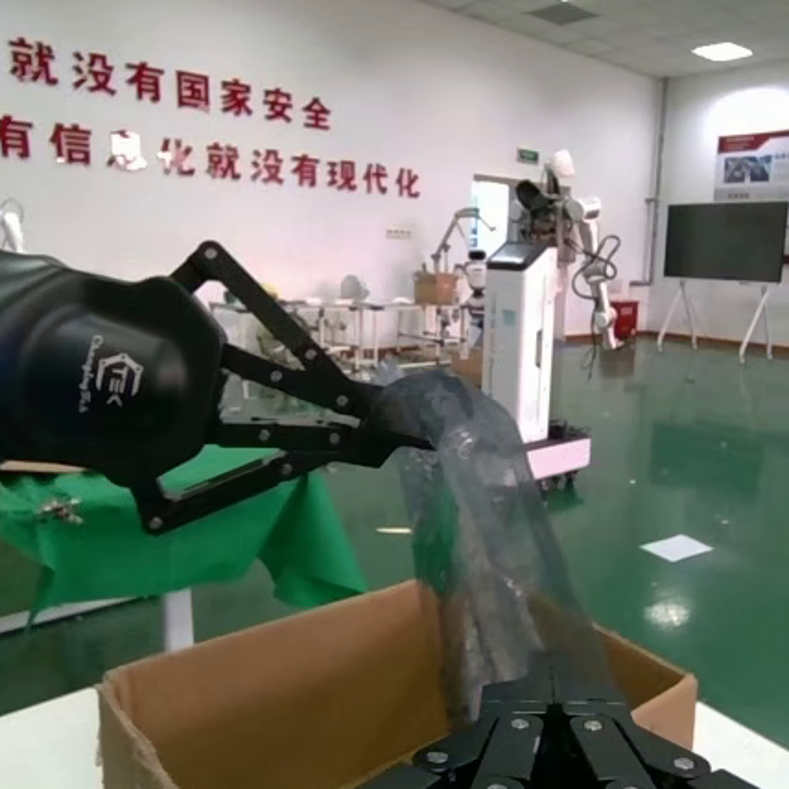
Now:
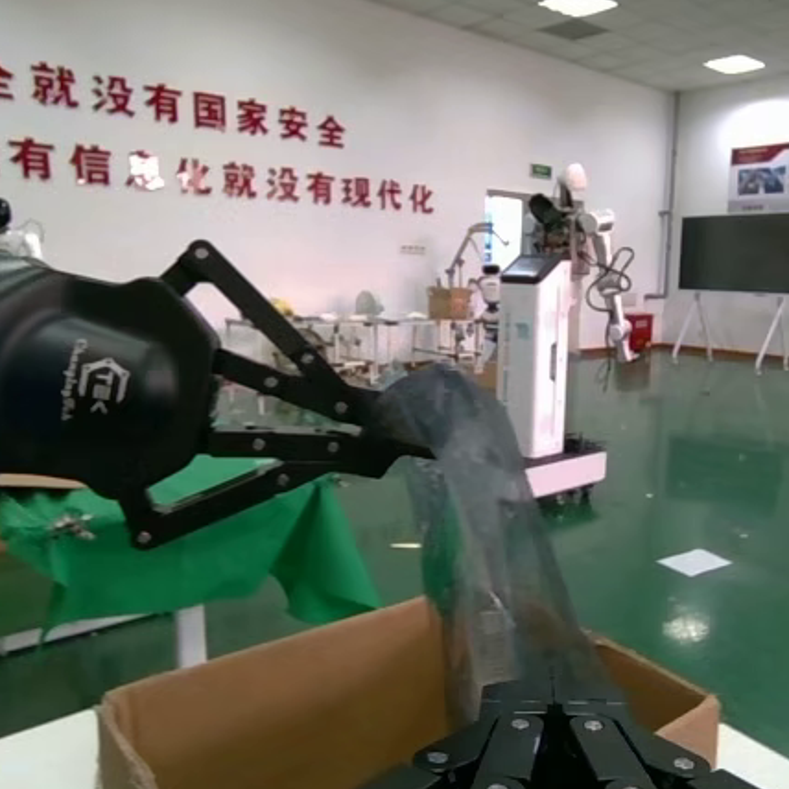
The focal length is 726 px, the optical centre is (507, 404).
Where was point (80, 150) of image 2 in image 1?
[59, 128]
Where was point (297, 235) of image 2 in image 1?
[282, 217]
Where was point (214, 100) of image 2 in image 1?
[197, 79]
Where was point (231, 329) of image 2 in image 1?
[215, 312]
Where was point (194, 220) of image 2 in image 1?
[176, 201]
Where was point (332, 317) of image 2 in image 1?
[317, 302]
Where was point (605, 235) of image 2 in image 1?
[592, 222]
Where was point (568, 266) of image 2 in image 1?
[554, 253]
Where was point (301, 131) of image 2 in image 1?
[286, 113]
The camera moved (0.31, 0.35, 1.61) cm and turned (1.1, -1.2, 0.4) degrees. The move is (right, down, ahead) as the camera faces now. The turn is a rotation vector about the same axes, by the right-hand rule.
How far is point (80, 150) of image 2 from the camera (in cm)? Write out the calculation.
Same point in image 1: (59, 128)
Lens distortion: small
With the camera's turn undone = (59, 128) rotated by (-1.1, 1.2, -0.4) degrees = (81, 150)
Disparity in x = 81 - 80 = 1 px, too small to triangulate
Estimated depth ≈ 493.3 cm
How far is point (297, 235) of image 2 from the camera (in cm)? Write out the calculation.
Same point in image 1: (282, 217)
Lens distortion: small
With the camera's turn undone = (282, 217) rotated by (-1.1, 1.2, -0.4) degrees = (298, 234)
Disparity in x = 298 - 297 = 1 px, too small to triangulate
Estimated depth ≈ 565.0 cm
